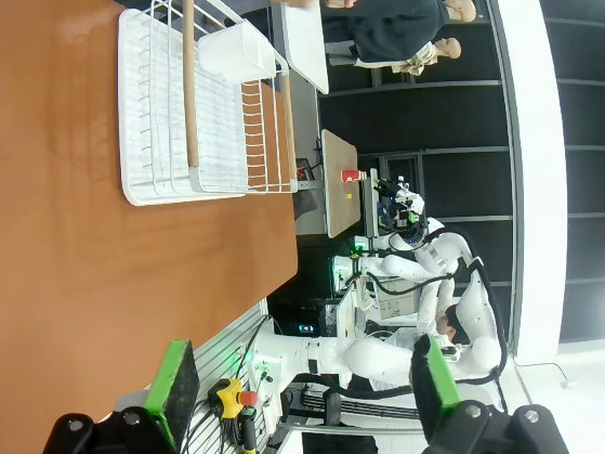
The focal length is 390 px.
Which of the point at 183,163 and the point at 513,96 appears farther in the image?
the point at 513,96

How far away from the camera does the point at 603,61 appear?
11.324ft

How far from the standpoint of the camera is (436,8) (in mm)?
1984

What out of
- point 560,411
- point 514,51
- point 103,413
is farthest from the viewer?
point 514,51

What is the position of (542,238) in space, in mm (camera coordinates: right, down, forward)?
(2788, 119, 3965)

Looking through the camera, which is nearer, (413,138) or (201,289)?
(201,289)

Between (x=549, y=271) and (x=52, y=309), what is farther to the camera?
(x=549, y=271)

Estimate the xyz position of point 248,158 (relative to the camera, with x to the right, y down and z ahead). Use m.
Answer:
(-0.133, -0.169, 0.952)

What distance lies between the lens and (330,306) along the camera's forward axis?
2207 mm

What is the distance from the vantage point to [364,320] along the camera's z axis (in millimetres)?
2880

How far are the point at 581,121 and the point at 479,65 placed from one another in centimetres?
143.7

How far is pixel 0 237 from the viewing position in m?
0.321

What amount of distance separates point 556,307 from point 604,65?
3.034m

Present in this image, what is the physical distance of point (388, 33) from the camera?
2.182 m

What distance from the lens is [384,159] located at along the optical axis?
4862mm

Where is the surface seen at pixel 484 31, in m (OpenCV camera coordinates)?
(2.284, -2.464, 4.152)

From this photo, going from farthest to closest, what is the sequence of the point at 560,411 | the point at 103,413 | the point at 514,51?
the point at 514,51 → the point at 560,411 → the point at 103,413

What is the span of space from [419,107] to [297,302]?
10.994 ft

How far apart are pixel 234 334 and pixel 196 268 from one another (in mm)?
362

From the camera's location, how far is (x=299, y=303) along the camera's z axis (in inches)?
90.97

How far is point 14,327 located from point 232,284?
53.2 centimetres

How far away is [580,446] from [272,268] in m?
3.397

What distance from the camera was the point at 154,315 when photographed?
57.1cm
